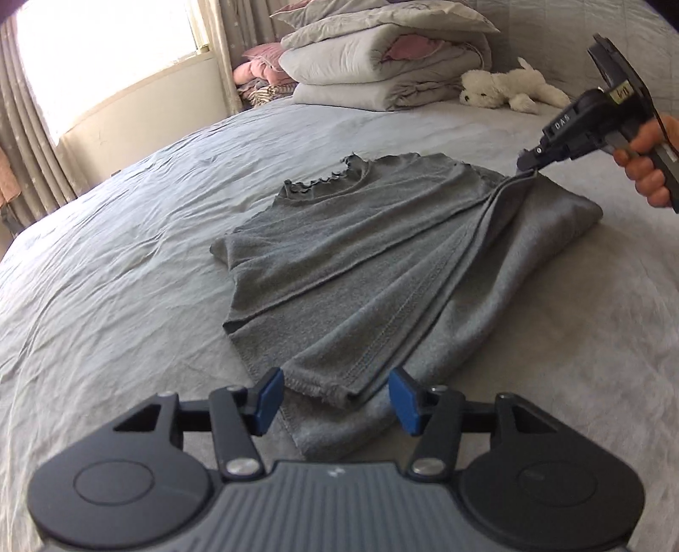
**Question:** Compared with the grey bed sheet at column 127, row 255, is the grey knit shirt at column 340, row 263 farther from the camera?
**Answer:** No

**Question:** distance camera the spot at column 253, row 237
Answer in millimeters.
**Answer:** 328 mm

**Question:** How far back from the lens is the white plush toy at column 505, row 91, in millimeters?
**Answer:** 576 mm

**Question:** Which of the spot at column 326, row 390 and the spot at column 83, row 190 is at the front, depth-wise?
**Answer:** The spot at column 326, row 390

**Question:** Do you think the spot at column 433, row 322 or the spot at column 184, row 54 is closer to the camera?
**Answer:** The spot at column 433, row 322

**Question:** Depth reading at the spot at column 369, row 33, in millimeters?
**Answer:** 611 mm

